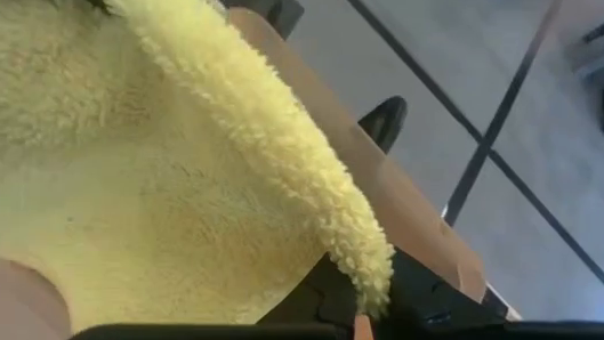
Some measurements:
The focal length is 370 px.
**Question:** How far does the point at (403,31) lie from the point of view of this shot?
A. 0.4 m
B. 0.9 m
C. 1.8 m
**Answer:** C. 1.8 m

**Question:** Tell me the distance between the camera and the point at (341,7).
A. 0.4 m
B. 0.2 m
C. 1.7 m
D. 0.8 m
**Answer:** C. 1.7 m

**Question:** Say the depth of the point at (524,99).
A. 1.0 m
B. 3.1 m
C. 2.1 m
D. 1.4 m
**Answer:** C. 2.1 m

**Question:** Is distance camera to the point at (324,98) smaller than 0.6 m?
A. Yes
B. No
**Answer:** A. Yes

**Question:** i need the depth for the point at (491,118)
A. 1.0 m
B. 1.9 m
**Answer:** B. 1.9 m

